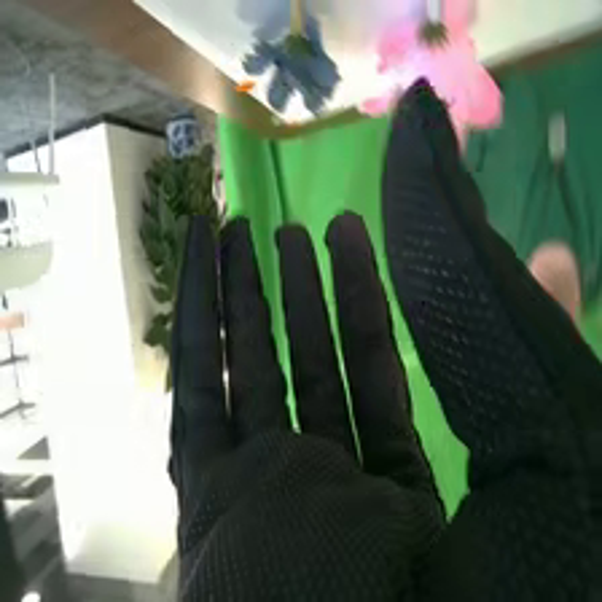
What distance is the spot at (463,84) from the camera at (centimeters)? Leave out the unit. 16.1
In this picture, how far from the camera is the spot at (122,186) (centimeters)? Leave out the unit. 257.2
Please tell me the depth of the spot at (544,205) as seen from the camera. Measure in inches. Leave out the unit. 23.7
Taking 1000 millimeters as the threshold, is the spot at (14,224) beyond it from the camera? Yes
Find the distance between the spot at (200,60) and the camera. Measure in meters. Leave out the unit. 0.163
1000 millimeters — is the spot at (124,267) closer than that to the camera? No
